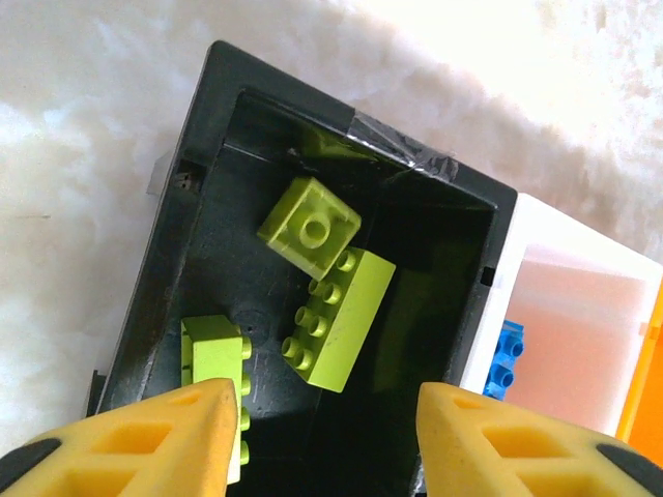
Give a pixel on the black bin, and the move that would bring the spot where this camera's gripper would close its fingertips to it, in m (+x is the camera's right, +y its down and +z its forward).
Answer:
(202, 145), offset (-0.031, -0.061, 0.008)

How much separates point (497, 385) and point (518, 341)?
0.025 metres

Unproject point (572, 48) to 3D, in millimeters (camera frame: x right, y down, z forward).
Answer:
(167, -137, 271)

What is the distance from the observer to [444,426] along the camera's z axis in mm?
75

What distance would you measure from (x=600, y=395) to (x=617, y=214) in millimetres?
174

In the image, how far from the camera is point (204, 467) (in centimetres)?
7.2

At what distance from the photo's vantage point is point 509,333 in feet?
0.662

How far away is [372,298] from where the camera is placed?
0.186m

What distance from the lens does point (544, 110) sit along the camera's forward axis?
0.876 ft

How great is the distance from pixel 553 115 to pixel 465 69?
0.083 metres

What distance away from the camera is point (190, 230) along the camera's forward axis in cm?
10.3

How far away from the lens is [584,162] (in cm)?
29.4

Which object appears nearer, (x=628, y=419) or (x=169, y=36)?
(x=169, y=36)

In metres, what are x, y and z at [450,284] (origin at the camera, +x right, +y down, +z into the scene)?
(0.049, 0.013, 0.161)

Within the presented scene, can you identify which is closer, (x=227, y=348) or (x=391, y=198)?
(x=227, y=348)

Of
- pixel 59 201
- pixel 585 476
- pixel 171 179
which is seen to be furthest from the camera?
pixel 59 201

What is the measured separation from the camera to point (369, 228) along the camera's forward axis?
214 millimetres

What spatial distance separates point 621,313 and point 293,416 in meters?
0.181
